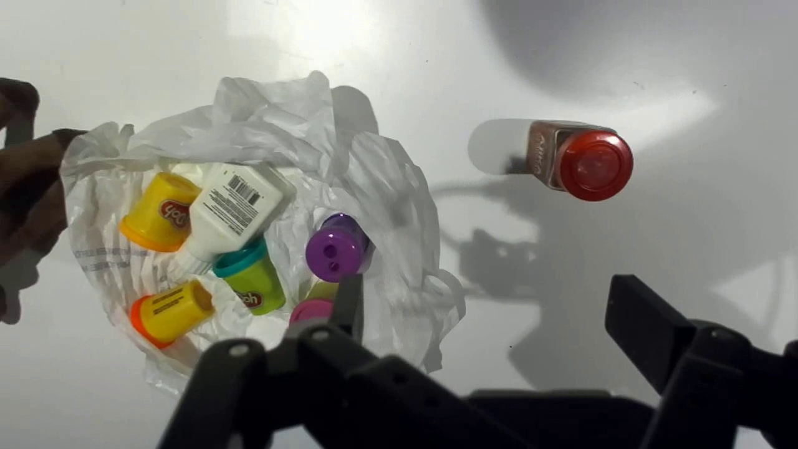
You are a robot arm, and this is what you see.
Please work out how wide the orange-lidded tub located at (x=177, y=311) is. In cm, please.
4.3 centimetres.
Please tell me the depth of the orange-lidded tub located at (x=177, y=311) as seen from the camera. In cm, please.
40.5 centimetres.
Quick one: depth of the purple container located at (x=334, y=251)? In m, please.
0.365 metres.
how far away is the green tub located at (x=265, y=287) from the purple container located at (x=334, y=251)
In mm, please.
81 millimetres.
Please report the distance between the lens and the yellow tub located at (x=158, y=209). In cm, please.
37.9 centimetres.
